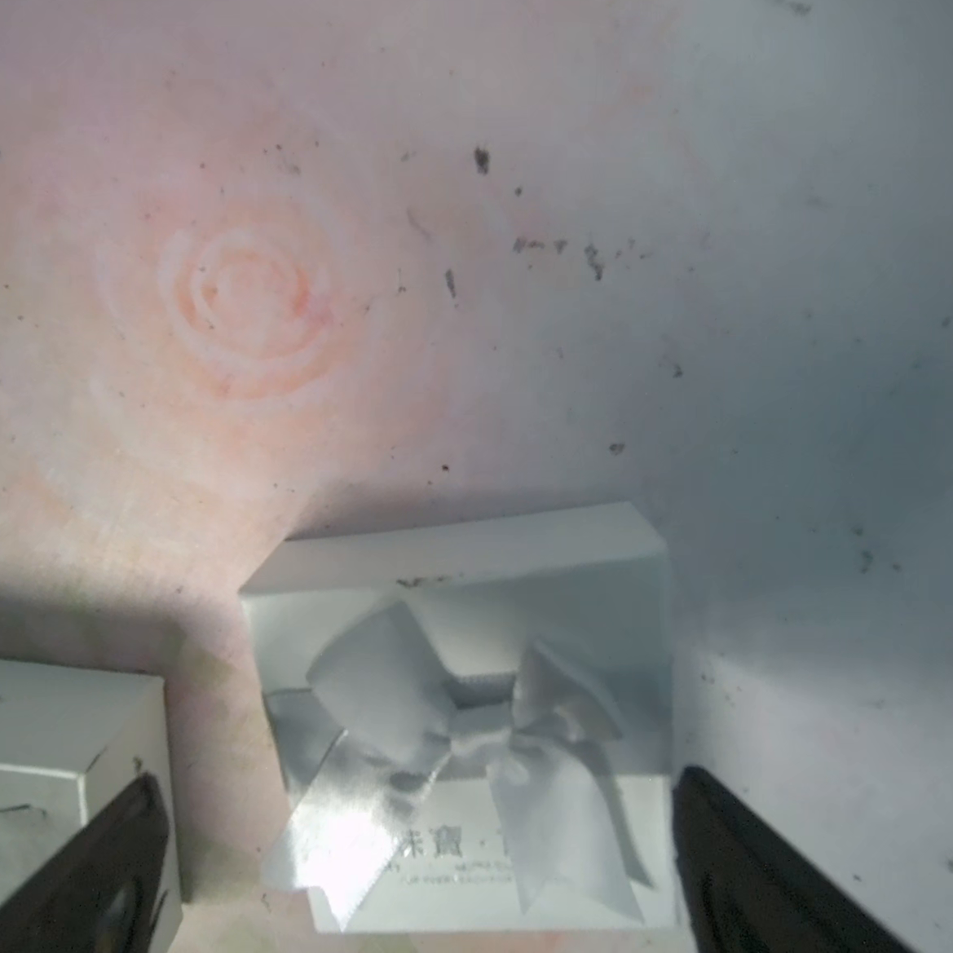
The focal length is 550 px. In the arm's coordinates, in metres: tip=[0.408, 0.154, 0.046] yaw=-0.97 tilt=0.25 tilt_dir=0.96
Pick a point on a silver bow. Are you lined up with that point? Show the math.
Silver bow: pixel (345, 845)
Where the gripper would land: (408, 796)
Gap right in the image ~ -0.012 m
Gap up in the image ~ -0.010 m
Image right, in the arm's axes = (cos(yaw), sin(yaw)) = (cos(-0.97), sin(-0.97)) = (0.565, -0.825)
Image up, in the arm's axes = (-sin(yaw), cos(yaw)) = (0.825, 0.565)
Move = gap right * image right + gap up * image up = -0.012 * (0.565, -0.825) + (-0.010) * (0.825, 0.565) = (-0.015, 0.004) m
New position = tip + move = (0.408, 0.154) + (-0.015, 0.004) = (0.393, 0.158) m
Length of the move = sqrt((-0.015)**2 + 0.004**2) = 0.016 m
Lined up (within 0.02 m)? 0.016 < 0.02, so yes
